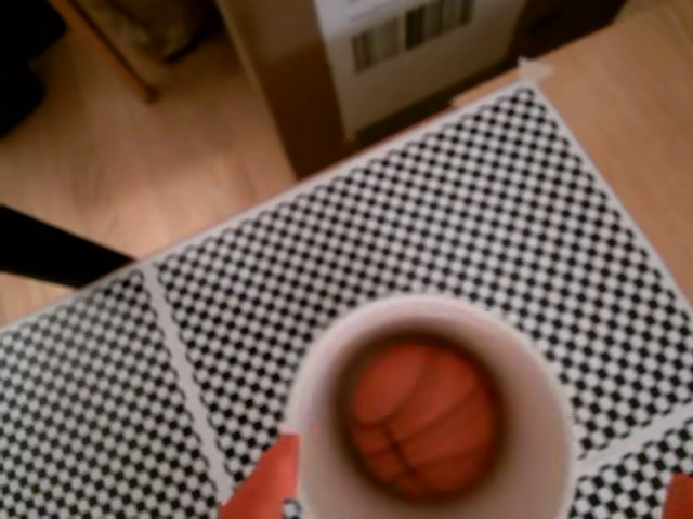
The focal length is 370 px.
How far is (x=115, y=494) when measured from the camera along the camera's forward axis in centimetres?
21.1

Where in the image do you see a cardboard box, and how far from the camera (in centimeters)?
(412,42), 34.9 centimeters

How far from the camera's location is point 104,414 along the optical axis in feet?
0.726

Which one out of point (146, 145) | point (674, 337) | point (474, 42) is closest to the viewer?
point (674, 337)

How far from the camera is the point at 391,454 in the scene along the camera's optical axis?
16.4cm

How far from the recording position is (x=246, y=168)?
76.1cm

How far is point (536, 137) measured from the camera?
234mm

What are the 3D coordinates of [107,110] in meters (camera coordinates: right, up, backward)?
(-0.514, 0.335, -0.815)

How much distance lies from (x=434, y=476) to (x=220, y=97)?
0.834 meters

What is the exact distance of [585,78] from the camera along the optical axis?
0.245m

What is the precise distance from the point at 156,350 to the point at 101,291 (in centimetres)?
5.4

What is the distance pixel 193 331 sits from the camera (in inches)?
8.93

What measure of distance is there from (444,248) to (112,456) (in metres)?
0.229

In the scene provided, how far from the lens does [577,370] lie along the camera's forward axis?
0.673ft

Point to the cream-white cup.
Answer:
[541, 431]

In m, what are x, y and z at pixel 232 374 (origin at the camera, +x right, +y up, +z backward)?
(-0.066, -0.064, -0.220)

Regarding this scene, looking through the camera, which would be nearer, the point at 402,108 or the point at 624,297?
the point at 624,297

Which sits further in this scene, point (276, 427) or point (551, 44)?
point (551, 44)

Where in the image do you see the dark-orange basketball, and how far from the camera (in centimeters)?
[423,416], 16.6 centimeters

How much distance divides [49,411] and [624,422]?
0.327 m
